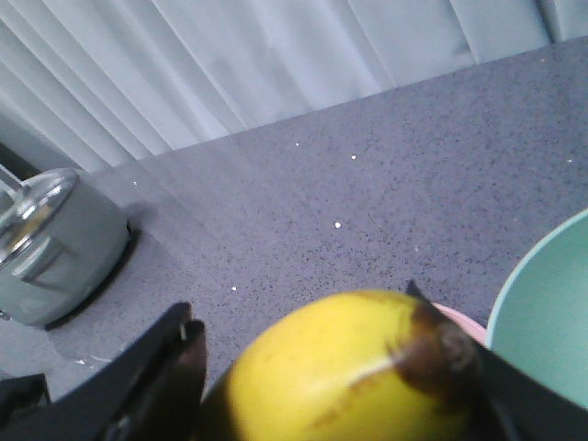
Depth of the metal pot seen at <55, 239> from the viewer?
A. 0.69 metres
B. 1.31 metres
=> A
Depth of point <75, 376> from the viewer?
A. 4.96 metres
B. 2.47 metres
C. 1.23 metres
D. 0.61 metres
=> D
Depth of point <258, 301> from the viewer?
A. 0.50 metres
B. 0.95 metres
C. 1.81 metres
=> A
Depth of point <499, 165> from the viewer?
A. 1.28 metres
B. 0.75 metres
C. 0.26 metres
D. 0.44 metres
=> D
Depth of point <64, 212> from the viewer?
A. 0.45 metres
B. 0.70 metres
=> B
Depth of point <118, 314> from the viewer?
A. 0.66 metres
B. 0.43 metres
=> A
